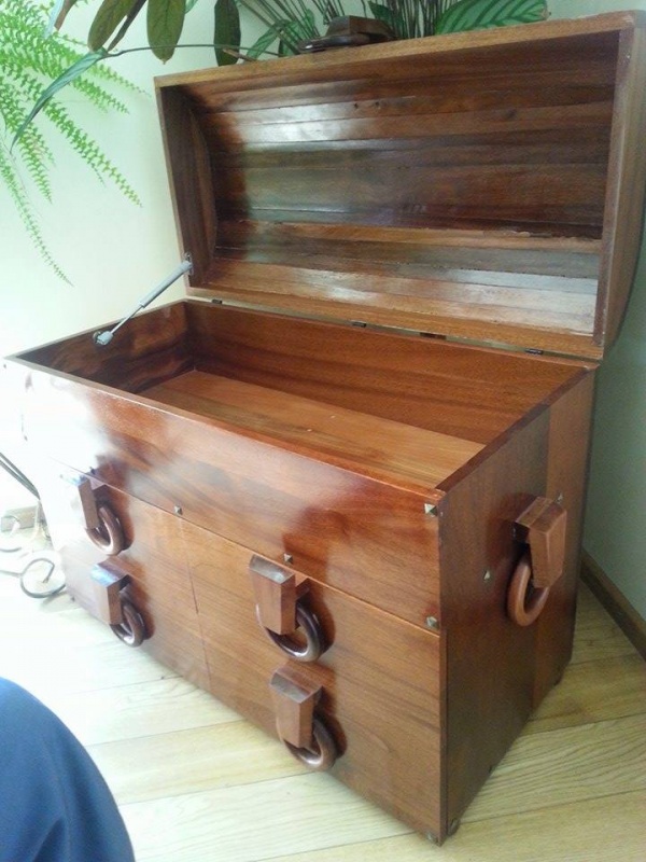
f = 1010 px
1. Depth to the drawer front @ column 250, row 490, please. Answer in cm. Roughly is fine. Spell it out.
one hundred twenty-six centimetres
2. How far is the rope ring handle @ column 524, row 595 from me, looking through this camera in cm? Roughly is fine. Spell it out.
one hundred twenty-eight centimetres
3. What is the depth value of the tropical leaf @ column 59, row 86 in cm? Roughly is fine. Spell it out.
one hundred forty-three centimetres
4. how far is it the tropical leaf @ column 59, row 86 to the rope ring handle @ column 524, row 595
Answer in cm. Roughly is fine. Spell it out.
ninety-five centimetres
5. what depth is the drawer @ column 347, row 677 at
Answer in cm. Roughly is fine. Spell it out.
one hundred twenty-eight centimetres
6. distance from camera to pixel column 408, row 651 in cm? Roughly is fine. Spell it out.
one hundred nineteen centimetres
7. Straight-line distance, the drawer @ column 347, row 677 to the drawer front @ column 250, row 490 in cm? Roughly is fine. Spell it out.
twenty-seven centimetres
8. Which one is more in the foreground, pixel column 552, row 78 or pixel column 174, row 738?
pixel column 552, row 78
